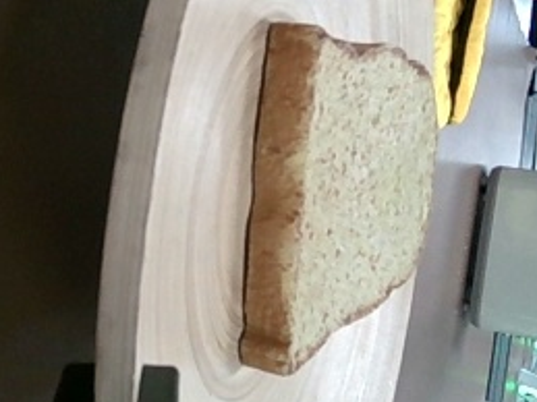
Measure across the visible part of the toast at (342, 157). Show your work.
Physical size ≈ 9.2 cm
Edges: (323, 347), (355, 44)
Apparent size = √((355 − 323)² + (347 − 44)²) = 305 px
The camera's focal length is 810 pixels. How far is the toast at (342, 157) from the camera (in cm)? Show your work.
Depth = focal length × physical size ÷ apparent size = 810 × 9.2 ÷ 305 = 24.4 cm
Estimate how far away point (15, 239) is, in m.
0.216
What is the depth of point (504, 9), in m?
1.231
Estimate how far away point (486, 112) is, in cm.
115.6
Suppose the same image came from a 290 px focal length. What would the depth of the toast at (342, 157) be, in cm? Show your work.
Depth = focal length × physical size ÷ apparent size = 290 × 9.2 ÷ 305 = 8.7 cm
